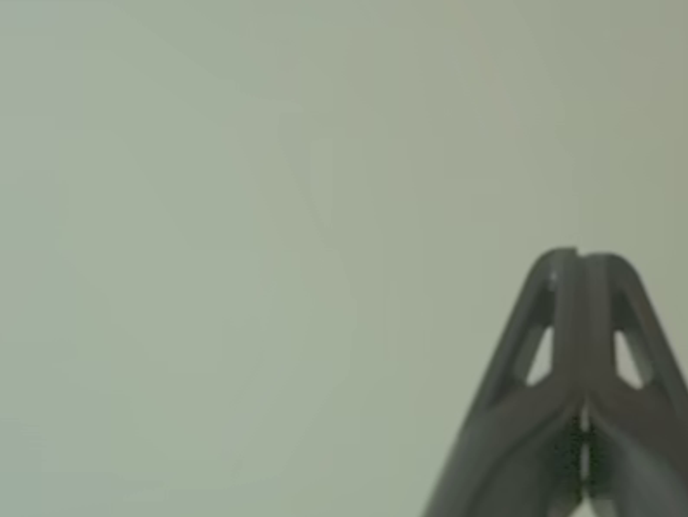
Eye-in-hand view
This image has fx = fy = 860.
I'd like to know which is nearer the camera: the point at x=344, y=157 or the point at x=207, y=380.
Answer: The point at x=344, y=157
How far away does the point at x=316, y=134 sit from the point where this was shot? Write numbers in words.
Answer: Seventy-two centimetres
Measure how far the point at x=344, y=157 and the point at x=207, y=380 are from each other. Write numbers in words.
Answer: Twenty-six centimetres
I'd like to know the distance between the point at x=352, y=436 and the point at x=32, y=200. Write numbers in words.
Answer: Thirty-five centimetres
